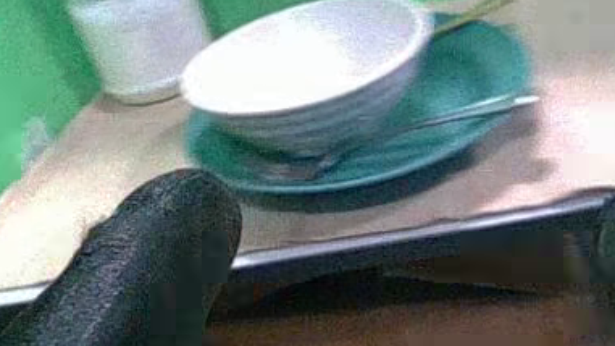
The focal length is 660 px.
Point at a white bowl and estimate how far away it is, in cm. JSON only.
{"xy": [304, 80], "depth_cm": 46.7}
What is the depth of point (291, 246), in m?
0.36
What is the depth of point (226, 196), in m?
0.10
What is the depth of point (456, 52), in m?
0.47
